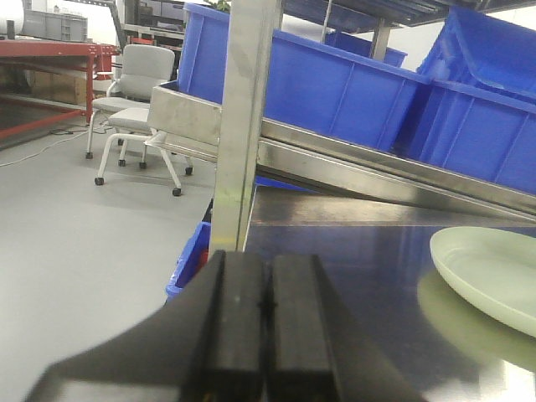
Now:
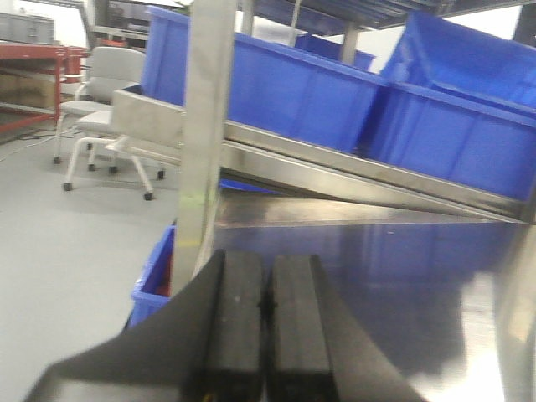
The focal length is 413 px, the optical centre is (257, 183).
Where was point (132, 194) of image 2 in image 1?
[162, 190]
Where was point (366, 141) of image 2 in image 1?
[405, 140]
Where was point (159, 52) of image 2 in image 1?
[195, 48]
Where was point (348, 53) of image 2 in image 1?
[379, 50]
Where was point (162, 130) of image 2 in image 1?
[199, 127]
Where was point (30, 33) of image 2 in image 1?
[64, 31]
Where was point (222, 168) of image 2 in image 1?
[258, 166]
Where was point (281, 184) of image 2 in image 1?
[319, 183]
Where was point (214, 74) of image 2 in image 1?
[253, 70]
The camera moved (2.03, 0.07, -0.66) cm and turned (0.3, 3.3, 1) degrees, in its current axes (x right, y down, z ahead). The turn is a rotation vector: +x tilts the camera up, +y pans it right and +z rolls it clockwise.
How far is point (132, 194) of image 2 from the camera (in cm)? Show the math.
In image 1: (162, 190)
Lens distortion: small
Corrected for the turn = (162, 190) rotated by (-0.3, -3.3, -1) degrees = (137, 194)
Disparity in x = 137 - 132 = 5 px, too small to triangulate
Depth: about 221.6 cm
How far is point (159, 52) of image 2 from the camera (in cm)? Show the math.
In image 1: (195, 48)
Lens distortion: small
Corrected for the turn = (195, 48) rotated by (-0.3, -3.3, -1) degrees = (168, 50)
Disparity in x = 168 - 159 = 9 px, too small to triangulate
Depth: about 76.1 cm
